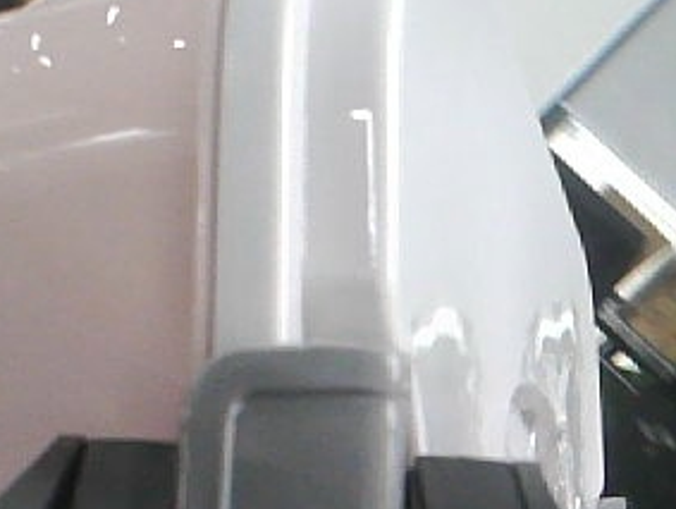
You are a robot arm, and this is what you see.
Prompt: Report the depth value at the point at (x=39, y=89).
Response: Around 14.1 cm.

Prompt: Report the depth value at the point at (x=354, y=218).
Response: Around 11.3 cm.

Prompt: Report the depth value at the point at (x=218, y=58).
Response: Around 11.8 cm.

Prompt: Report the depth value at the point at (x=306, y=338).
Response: Around 10.5 cm.

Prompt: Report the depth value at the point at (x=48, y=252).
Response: Around 12.7 cm.

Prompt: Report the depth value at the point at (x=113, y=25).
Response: Around 14.4 cm.

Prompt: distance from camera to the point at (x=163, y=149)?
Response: The depth is 12.5 cm.

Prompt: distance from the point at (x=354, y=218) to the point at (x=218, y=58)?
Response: About 2.2 cm, straight-line.

